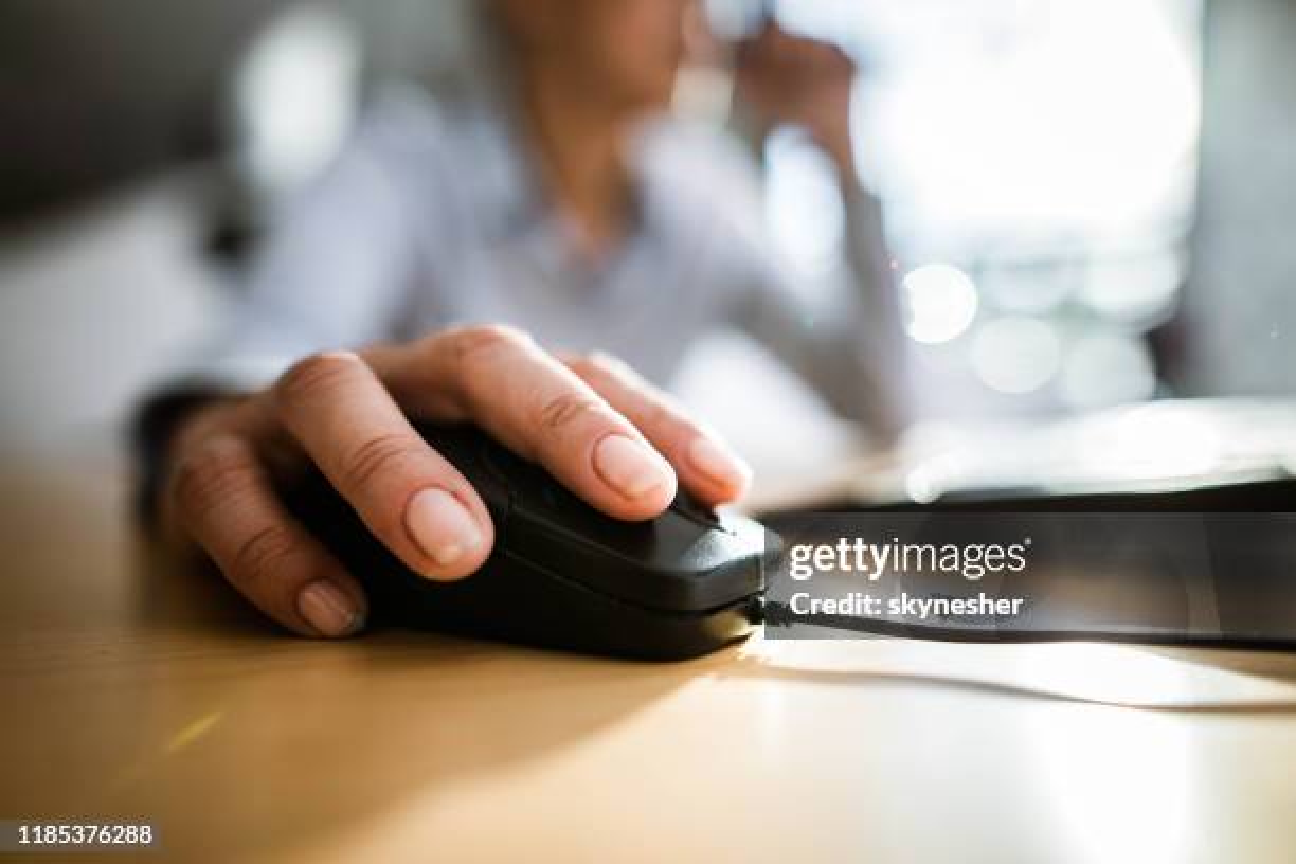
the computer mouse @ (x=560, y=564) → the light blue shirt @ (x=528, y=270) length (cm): 49.9
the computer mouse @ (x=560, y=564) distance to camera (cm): 22.3
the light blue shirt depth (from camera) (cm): 70.4
